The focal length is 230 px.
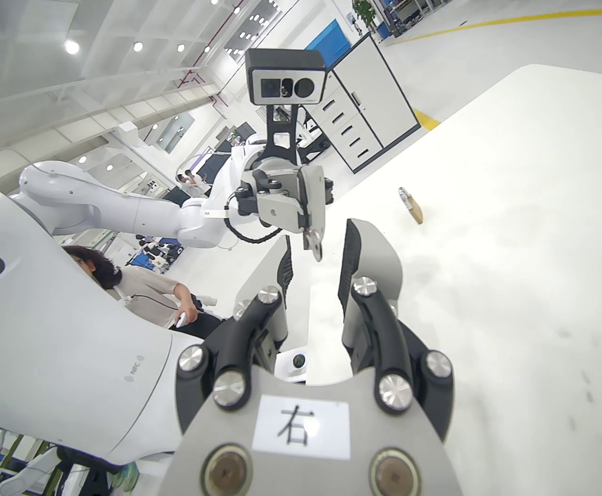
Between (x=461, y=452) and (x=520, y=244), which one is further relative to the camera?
(x=520, y=244)

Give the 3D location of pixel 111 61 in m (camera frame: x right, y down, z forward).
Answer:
(-3.597, -3.338, 3.650)

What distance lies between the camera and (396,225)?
404 millimetres

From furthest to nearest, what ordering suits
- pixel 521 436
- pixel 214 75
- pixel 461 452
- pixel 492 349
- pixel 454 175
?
1. pixel 214 75
2. pixel 454 175
3. pixel 492 349
4. pixel 461 452
5. pixel 521 436

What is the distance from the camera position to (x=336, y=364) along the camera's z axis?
12.80 inches

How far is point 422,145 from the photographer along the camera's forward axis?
49.5cm

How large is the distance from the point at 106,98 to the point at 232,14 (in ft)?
11.91

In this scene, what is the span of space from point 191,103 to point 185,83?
0.72 meters

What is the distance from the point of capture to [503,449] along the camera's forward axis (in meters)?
0.16

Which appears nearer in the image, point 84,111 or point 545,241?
point 545,241

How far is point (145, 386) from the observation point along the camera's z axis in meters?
0.32

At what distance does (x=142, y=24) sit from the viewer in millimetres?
3511

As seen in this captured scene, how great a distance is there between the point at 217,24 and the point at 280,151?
7.57 meters

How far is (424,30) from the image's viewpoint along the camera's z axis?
13.457 ft

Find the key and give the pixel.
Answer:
(314, 244)

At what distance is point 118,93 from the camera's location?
4361 mm

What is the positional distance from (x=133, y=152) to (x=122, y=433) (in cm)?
591.8

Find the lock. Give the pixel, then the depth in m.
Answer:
(409, 204), 0.355 m

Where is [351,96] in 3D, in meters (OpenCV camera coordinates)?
(0.416, -1.298, 1.959)
